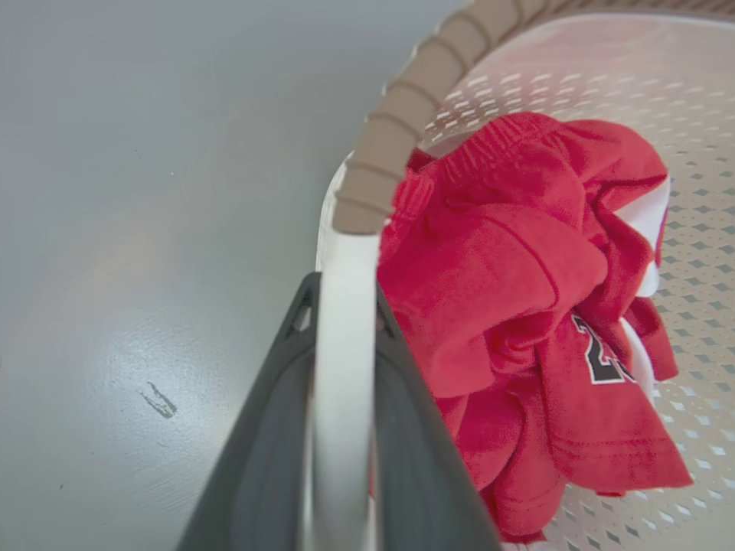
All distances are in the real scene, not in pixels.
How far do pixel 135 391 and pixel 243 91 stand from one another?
0.175m

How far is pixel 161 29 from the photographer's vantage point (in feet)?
0.528

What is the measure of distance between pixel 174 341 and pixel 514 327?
173 millimetres

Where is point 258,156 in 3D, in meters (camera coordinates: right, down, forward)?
(-0.058, -0.063, 0.191)

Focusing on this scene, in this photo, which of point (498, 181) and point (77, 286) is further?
point (77, 286)

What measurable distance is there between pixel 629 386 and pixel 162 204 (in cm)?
22.1

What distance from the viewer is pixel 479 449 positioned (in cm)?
15.3

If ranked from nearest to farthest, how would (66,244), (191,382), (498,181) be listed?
(498,181) < (66,244) < (191,382)

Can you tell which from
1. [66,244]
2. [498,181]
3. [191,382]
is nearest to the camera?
[498,181]

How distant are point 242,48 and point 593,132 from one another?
163 millimetres

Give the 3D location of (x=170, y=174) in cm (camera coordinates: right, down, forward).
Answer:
(-10.0, -5.2, 17.9)

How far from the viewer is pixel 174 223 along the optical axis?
185 millimetres

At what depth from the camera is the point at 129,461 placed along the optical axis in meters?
0.205

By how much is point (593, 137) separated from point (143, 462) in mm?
280

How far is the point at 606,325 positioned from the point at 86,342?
24.7cm

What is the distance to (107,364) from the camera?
19.1 centimetres

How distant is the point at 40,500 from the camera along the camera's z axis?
191mm

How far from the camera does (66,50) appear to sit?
0.489 ft

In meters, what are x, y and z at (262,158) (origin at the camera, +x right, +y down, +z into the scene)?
(-0.056, -0.063, 0.192)

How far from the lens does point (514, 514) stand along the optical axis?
16.6 cm

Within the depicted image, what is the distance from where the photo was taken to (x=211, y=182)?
186 millimetres

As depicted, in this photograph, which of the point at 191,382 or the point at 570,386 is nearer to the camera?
the point at 570,386

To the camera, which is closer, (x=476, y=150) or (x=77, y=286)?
(x=476, y=150)
